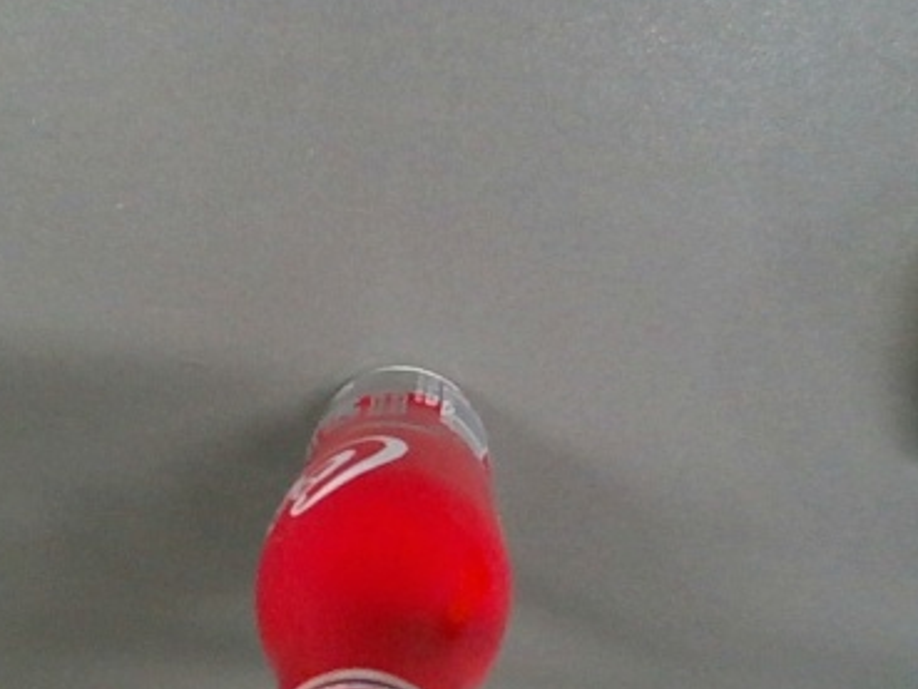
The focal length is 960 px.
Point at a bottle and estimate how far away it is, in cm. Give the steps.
Location: (381, 568)
Edges: (262, 642), (496, 649)
Span in the image = √((496 − 262)² + (649 − 642)²) = 234 px
Physical span ≈ 4.4 cm
Depth = focal length × physical span ÷ span in the image = 960 × 4.4 ÷ 234 = 18.1 cm
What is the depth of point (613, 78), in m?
0.27
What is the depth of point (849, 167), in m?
0.27
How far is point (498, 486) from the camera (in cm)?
29.7
